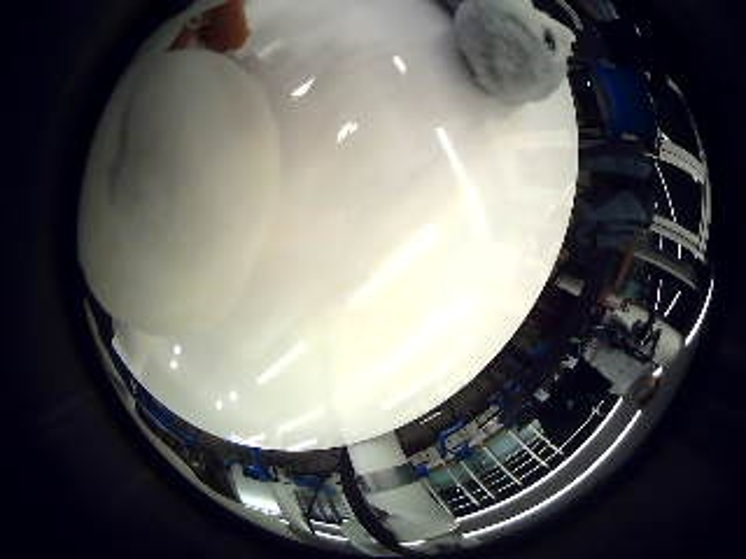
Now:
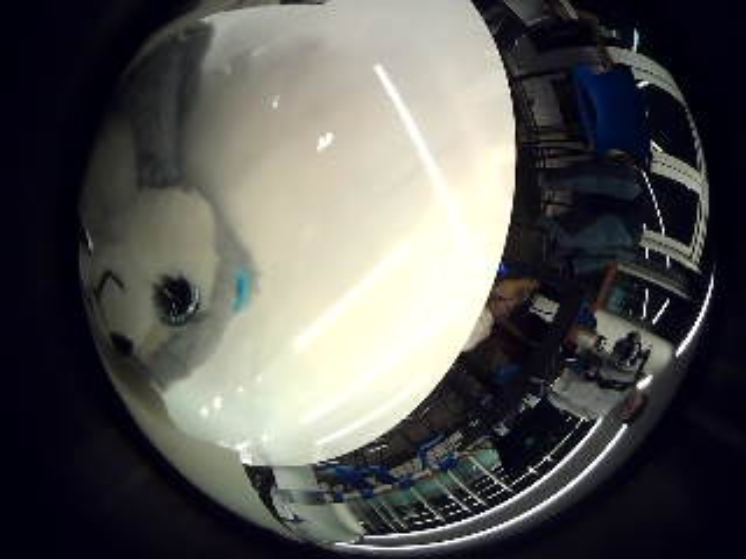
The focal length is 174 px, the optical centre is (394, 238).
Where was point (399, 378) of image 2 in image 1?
[546, 245]
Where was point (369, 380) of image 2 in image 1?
[539, 236]
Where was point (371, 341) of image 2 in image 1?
[547, 191]
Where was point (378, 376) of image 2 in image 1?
[542, 233]
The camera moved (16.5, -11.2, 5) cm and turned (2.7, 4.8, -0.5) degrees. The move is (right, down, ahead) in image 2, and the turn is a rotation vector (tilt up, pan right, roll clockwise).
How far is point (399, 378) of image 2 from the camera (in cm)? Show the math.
In image 1: (546, 245)
Lens distortion: too large to triangulate
Depth by eye ≈ 13.3 cm
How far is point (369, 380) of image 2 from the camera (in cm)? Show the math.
In image 1: (539, 236)
Lens distortion: too large to triangulate
Depth by eye ≈ 11.8 cm
